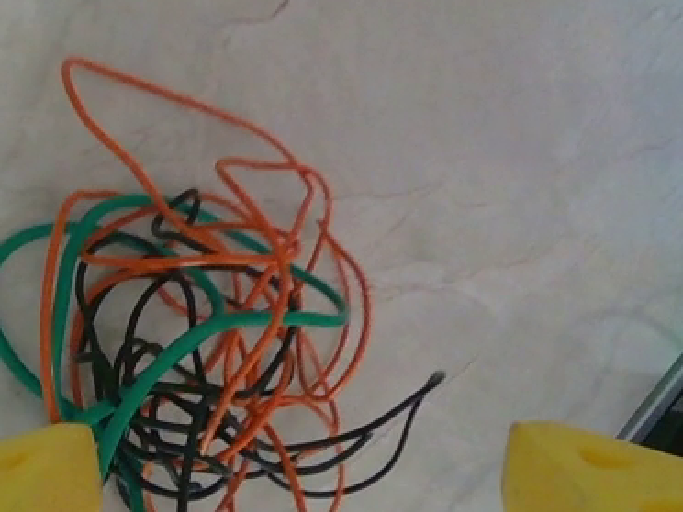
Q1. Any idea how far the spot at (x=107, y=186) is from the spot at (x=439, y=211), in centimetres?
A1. About 12.6 cm apart.

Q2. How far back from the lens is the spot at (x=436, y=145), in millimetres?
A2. I'd say 254 mm.

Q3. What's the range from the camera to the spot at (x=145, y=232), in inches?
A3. I'd estimate 7.0 in.

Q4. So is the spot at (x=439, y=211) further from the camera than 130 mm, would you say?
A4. yes

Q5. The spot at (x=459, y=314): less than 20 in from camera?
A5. yes

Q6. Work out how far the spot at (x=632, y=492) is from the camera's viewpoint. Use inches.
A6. Approximately 3.0 in.

